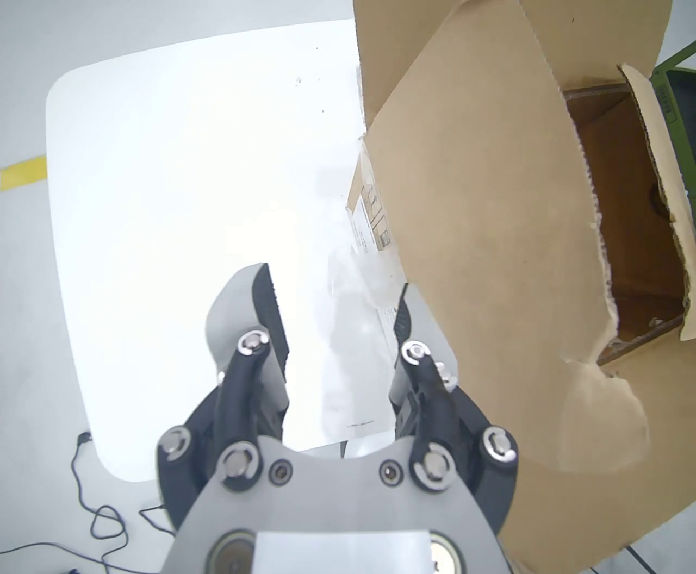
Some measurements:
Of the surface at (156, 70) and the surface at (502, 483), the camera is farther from the surface at (156, 70).
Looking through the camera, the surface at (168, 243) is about 34.2 centimetres away.
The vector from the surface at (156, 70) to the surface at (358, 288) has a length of 42.5 centimetres.
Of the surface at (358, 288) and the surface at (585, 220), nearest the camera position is the surface at (585, 220).
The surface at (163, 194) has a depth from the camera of 34.2 centimetres.
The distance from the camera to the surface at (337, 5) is 38.3 centimetres.
